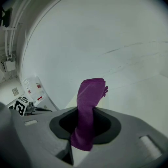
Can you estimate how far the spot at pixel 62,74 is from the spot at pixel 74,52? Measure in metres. 0.274m
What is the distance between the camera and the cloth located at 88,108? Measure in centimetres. The depth is 9.6cm.
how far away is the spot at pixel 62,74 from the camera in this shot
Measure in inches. That's 20.7in.
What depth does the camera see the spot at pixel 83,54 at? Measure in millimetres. The depth is 373mm.
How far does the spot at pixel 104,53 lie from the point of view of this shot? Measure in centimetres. The depth is 32.2cm.
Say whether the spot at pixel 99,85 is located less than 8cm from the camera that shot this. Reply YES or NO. NO
